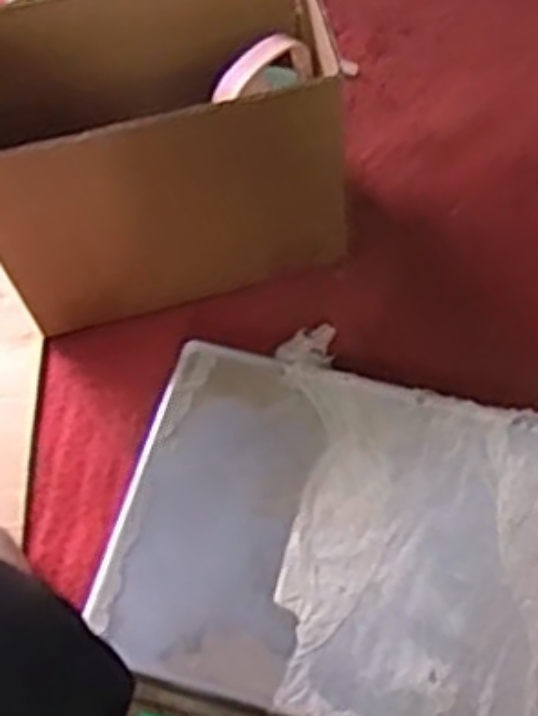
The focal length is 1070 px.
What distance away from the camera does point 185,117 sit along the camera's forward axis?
2.299 ft

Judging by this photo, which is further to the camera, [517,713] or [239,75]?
[239,75]

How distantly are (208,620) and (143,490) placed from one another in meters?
0.101

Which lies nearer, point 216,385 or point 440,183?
point 216,385

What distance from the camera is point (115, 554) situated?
28.16 inches

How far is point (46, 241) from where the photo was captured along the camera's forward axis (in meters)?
0.798

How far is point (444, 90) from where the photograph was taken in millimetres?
1002

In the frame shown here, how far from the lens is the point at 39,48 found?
80.0 cm

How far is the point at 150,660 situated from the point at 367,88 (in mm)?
581

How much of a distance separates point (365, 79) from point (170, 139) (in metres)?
0.366

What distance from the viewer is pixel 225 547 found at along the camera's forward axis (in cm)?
71.2

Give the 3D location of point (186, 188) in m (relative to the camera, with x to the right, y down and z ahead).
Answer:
(-0.058, -0.122, 0.776)

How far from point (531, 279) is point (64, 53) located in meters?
0.408

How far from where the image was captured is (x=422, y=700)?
0.652 metres

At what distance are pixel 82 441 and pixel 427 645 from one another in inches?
13.43

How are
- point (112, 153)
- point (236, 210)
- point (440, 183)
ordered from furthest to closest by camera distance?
point (440, 183) → point (236, 210) → point (112, 153)

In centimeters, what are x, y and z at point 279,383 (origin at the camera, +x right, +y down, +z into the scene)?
(0.8, 1.8, 76.0)

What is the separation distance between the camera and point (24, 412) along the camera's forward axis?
886 millimetres

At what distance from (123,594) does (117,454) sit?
0.596 ft

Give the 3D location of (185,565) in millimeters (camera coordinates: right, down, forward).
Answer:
(-54, 136, 708)

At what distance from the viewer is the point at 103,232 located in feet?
2.624

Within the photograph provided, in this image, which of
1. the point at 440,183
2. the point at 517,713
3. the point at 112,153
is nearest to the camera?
the point at 517,713

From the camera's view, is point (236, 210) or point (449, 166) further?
point (449, 166)
